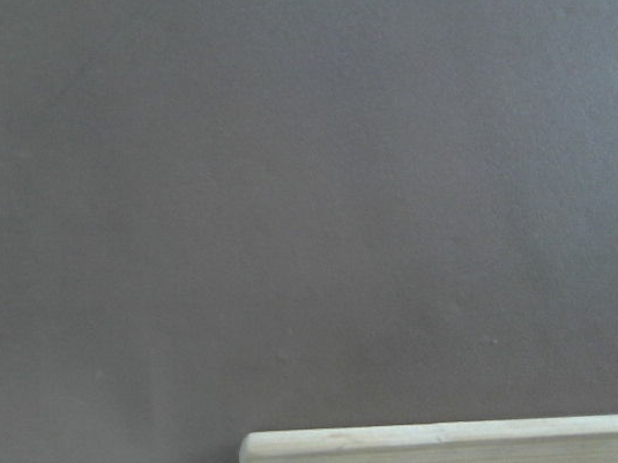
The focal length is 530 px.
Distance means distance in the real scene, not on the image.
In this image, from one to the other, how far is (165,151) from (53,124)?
4.4 centimetres

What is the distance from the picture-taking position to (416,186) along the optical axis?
0.667 feet

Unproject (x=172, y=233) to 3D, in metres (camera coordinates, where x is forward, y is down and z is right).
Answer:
(0.198, 0.001, -0.051)

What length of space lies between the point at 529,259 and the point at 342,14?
0.117 metres

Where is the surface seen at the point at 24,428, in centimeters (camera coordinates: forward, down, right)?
(18.9, 7.2, -10.3)

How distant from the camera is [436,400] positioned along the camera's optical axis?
7.67 inches

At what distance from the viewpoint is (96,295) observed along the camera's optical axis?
0.195 metres

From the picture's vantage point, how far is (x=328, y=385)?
19.4 cm

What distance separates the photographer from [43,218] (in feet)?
0.647

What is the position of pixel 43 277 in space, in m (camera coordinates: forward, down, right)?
(0.195, 0.017, -0.099)

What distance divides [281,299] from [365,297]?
31mm

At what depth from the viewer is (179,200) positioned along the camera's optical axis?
200 millimetres

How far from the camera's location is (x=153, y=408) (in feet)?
0.627

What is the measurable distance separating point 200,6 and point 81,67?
0.052 m

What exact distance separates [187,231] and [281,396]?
0.230ft

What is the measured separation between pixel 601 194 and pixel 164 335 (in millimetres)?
172

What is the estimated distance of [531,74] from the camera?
209mm

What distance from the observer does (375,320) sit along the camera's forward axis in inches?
7.77

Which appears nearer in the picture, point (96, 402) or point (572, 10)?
point (96, 402)
